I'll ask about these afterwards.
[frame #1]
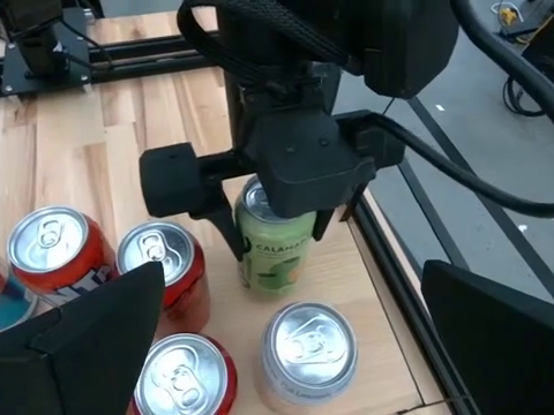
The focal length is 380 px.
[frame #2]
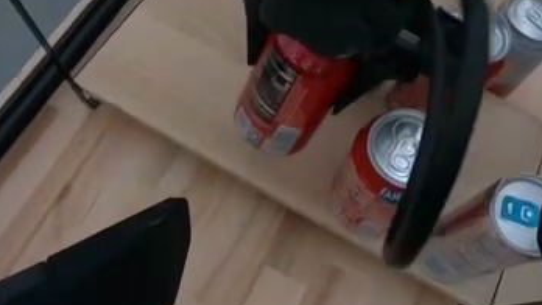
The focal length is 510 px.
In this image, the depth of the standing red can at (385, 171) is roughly 31 cm.
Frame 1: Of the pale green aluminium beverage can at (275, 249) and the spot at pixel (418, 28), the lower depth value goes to the spot at pixel (418, 28).
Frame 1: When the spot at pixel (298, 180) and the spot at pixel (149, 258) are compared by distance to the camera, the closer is the spot at pixel (298, 180).
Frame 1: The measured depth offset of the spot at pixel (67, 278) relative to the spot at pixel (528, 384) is 19 cm.
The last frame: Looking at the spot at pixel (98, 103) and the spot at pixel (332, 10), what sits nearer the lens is the spot at pixel (332, 10).
